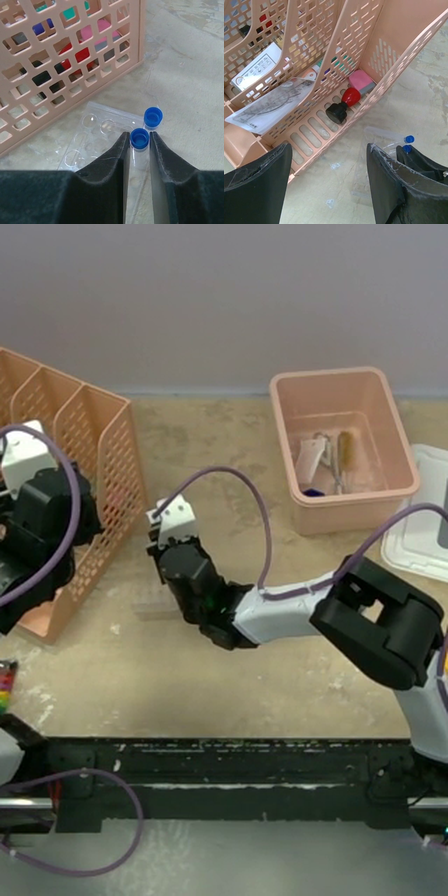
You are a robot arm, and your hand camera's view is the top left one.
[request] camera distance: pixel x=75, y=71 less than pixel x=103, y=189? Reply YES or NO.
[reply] NO.
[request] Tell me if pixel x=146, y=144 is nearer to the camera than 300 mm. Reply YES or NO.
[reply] YES.
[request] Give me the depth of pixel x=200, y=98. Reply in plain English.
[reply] Estimated at 235 mm.
